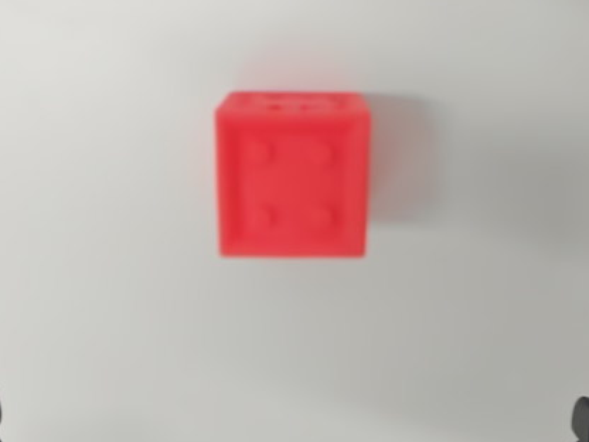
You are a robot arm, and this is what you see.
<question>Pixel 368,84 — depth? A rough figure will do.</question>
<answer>294 millimetres.</answer>
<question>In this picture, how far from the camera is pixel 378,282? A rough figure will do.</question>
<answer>It's 317 millimetres away.</answer>
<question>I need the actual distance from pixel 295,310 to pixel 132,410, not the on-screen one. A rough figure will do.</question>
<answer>91 millimetres</answer>
